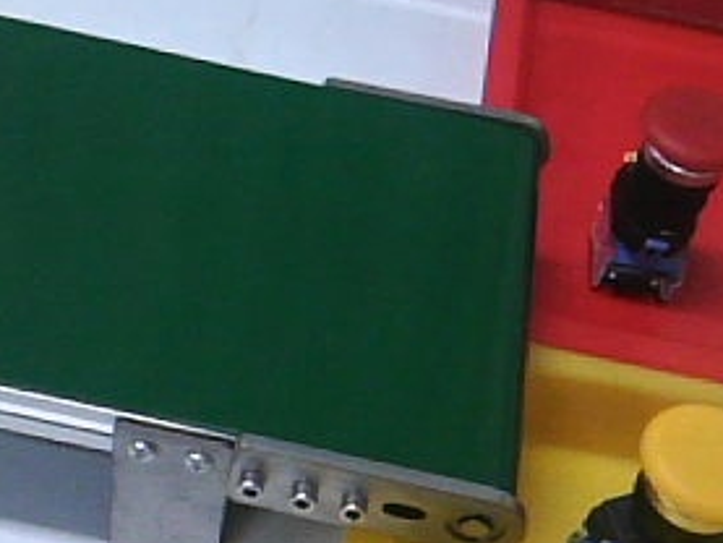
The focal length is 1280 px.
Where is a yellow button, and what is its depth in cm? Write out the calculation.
Location: (711, 465)
Edges: (709, 405), (709, 531)
Apparent size = 531 - 405 = 126 px
Physical size: about 3.6 cm
Distance from the camera = focal length * physical size / apparent size = 1280 * 3.6 / 126 = 36.6 cm
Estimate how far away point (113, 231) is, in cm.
38.6
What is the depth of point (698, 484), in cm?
34.2
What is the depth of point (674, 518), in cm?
34.9
